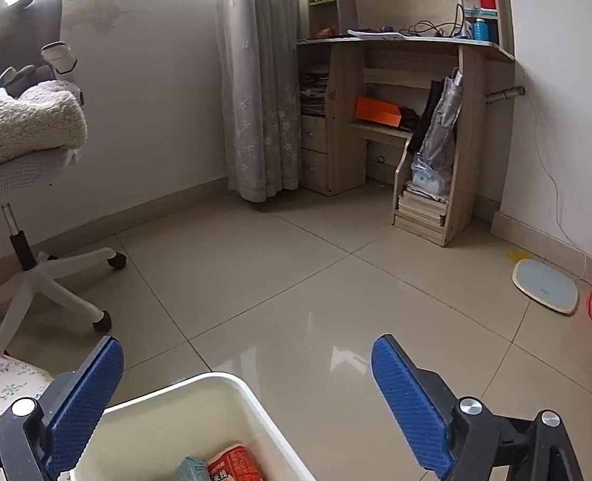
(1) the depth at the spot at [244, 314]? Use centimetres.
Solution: ~83.0 centimetres
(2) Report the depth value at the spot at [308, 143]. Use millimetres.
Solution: ~1435 millimetres
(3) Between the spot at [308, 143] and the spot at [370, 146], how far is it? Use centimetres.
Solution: ~40.6 centimetres
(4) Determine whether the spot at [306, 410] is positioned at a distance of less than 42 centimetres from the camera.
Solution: nope
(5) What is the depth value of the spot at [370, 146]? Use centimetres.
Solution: ~165.2 centimetres
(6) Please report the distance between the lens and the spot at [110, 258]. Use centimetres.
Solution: ~97.5 centimetres
